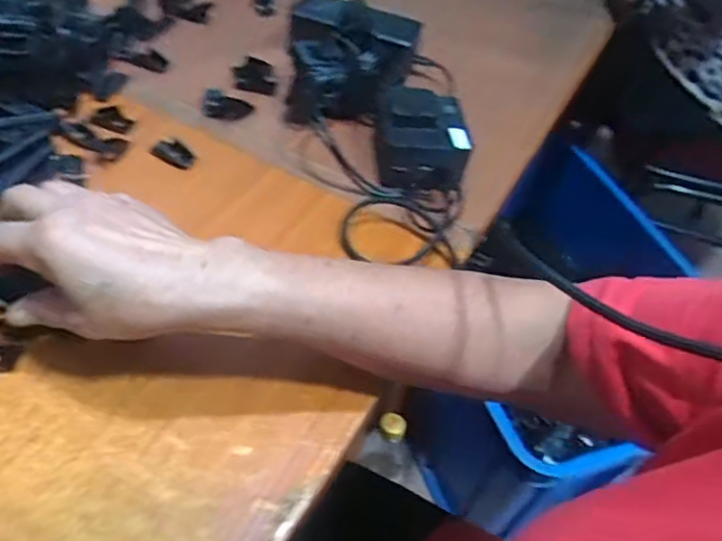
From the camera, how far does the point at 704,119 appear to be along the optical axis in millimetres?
1026

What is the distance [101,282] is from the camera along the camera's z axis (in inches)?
12.13

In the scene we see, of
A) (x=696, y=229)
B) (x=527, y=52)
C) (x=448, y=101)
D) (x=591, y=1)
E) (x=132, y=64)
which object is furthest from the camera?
(x=696, y=229)

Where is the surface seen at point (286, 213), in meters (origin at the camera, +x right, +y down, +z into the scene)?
(-0.062, -0.047, 0.510)

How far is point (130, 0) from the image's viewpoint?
2.182ft

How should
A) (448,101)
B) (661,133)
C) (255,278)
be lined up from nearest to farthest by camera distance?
1. (255,278)
2. (448,101)
3. (661,133)

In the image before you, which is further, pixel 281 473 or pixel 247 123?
pixel 247 123

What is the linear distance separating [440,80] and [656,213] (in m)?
0.680

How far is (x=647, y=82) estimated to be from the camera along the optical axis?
39.66 inches

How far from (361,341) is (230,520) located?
0.398 feet

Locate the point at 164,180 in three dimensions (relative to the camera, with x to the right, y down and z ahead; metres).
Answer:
(-0.165, -0.075, 0.514)

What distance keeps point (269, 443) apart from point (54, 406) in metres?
0.132

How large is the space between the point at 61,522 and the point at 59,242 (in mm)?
151

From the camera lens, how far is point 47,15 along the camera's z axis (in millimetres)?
588

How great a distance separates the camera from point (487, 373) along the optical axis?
361mm

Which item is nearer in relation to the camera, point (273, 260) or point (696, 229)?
point (273, 260)

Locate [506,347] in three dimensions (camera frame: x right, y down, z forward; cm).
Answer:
(8.1, 4.4, 35.7)

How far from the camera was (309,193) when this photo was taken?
515 mm

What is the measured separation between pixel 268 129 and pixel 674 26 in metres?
0.762

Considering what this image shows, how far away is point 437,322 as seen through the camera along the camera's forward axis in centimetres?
35.0

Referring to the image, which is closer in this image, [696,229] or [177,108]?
[177,108]

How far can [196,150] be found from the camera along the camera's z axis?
0.527m

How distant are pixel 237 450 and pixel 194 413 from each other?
3.6 centimetres
